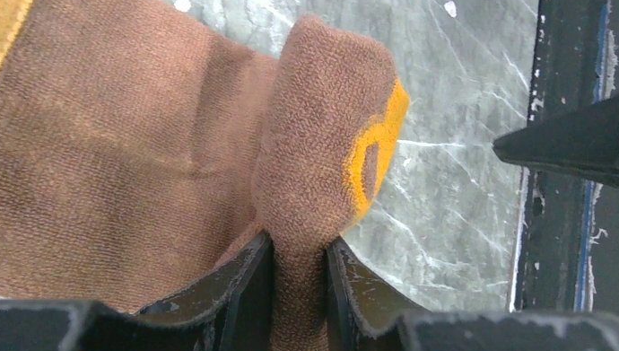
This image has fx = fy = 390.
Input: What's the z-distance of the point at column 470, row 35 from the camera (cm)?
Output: ~24.7 centimetres.
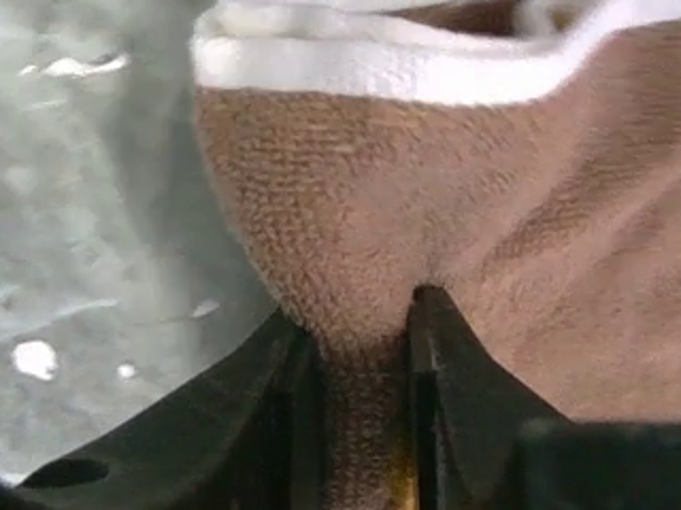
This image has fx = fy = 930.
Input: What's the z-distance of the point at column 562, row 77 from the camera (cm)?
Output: ~13.0 centimetres.
